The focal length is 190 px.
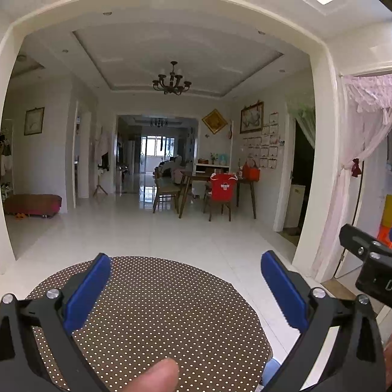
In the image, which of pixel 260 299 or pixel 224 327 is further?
pixel 260 299

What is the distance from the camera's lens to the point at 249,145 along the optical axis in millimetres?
3862

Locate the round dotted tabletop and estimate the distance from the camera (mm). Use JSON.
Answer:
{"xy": [159, 317], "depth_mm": 346}

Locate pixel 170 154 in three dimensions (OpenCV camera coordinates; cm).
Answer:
(-76.2, -122.2, 540.1)

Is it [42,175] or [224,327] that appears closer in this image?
[224,327]

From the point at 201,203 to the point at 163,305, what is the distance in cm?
386.0

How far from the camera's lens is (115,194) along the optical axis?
4.496m

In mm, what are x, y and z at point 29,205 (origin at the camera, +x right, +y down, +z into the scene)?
(-2875, 127, 2270)

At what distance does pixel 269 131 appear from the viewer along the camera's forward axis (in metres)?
3.101

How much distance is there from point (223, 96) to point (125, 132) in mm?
2927

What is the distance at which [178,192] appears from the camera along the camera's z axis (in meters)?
3.543

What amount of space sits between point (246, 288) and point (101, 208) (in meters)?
2.948

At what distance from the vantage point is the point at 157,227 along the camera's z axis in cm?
273.6

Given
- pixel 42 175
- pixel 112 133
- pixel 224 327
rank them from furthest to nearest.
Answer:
pixel 112 133, pixel 42 175, pixel 224 327

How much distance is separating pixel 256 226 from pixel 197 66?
10.176 ft

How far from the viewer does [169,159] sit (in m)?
5.438

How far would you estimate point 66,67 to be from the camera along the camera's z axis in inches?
83.78

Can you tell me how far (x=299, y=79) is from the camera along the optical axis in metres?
2.149
